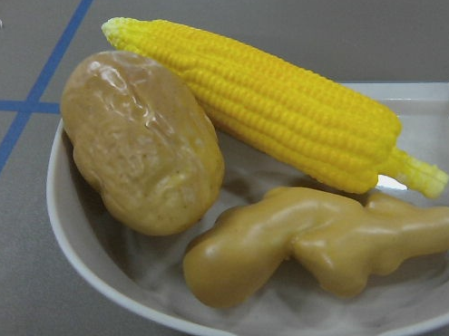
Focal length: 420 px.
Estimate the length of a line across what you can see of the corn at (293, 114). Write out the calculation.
Physical size ≈ 20.7 cm
Edge pixels: (108, 21), (443, 189)
Size in the image = √((443 - 108)² + (189 - 21)²) = 375 px
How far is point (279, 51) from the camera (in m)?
0.34
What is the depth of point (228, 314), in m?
0.19
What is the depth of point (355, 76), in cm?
32.5
